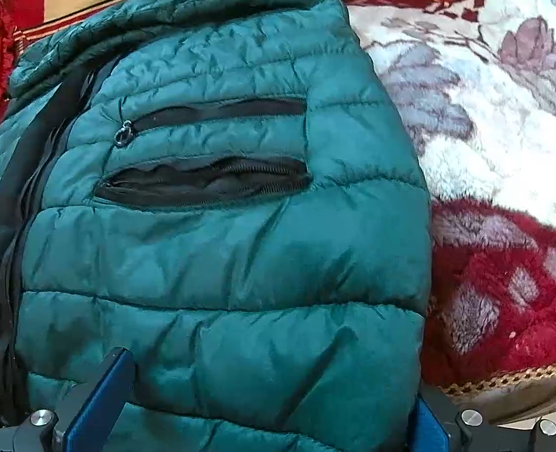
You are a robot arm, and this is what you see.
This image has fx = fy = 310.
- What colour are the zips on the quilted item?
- Black
- Tell me the distance between the jacket located at (225, 251) and the spot at pixel (185, 243). Use cm. Answer in JSON.
- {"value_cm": 1.8}
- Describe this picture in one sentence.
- A quilted teal garment with black zips lies on a patterned red and cream fabric, with the gripper's fingers showing at the bottom edge.
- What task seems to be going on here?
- The gripper seems to be handling or folding a padded piece of clothing.
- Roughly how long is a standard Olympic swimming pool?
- An Olympic swimming pool is 50 metres long.
